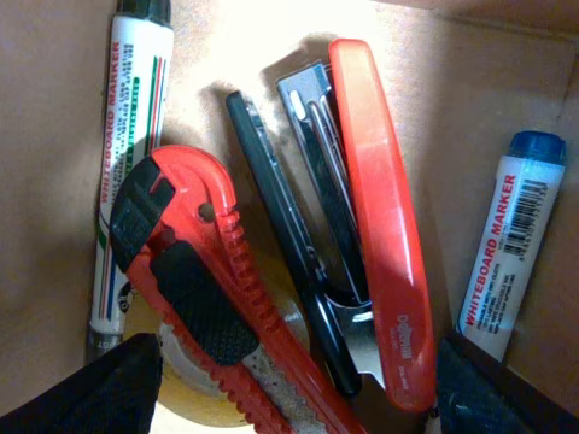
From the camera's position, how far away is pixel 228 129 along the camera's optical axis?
121 mm

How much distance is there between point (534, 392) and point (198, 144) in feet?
0.343

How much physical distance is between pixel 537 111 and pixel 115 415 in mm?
135

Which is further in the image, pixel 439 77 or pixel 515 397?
pixel 439 77

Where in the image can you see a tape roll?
(192, 369)

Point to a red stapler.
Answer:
[381, 265]

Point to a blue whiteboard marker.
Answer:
(512, 261)

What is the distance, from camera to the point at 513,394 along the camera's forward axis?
0.066 m

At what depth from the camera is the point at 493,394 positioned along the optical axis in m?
0.067

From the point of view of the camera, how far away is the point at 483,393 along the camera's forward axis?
0.229 ft

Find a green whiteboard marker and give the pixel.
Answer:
(124, 157)

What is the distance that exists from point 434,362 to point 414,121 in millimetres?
68

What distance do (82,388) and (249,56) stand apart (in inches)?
3.78

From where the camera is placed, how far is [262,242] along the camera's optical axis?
0.408ft

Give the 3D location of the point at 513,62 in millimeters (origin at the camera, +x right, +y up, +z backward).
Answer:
(65, 45, -113)

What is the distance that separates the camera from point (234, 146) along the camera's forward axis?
12.2 cm

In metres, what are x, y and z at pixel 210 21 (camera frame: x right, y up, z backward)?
(-0.024, 0.059, -0.117)

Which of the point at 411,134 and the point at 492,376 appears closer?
the point at 492,376

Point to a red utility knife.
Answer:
(208, 289)

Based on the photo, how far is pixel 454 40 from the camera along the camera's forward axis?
0.113 m

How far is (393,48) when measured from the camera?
0.375 feet
